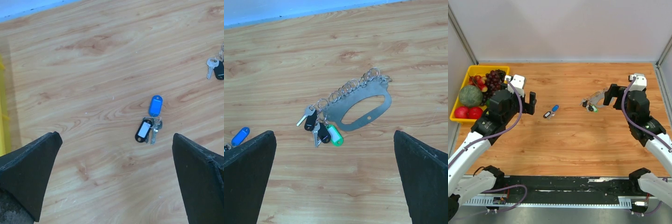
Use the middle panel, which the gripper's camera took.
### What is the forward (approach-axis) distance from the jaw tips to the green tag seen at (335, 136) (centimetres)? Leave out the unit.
13.3

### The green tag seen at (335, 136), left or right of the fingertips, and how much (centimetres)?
0.7 right

